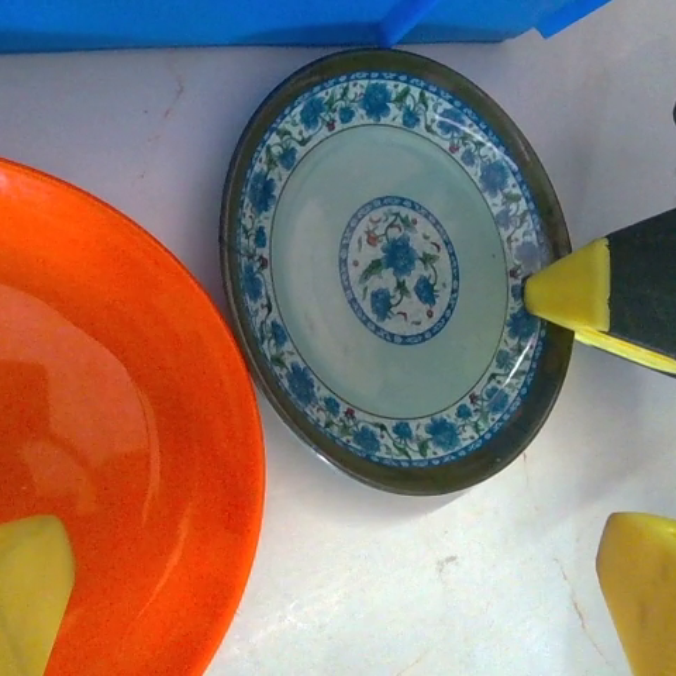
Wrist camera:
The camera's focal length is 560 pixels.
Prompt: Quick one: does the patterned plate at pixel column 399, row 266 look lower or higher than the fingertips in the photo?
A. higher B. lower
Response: A

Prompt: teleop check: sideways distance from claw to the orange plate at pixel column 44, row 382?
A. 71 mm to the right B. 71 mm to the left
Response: B

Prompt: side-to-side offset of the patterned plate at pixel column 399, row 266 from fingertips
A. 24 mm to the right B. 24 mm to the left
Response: A

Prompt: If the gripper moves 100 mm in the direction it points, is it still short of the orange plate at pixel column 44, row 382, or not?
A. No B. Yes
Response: A

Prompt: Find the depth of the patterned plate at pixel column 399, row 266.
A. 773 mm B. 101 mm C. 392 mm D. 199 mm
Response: D

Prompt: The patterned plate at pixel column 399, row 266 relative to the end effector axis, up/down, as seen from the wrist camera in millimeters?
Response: 8 mm up

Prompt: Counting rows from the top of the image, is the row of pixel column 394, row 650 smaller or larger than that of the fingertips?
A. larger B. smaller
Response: A

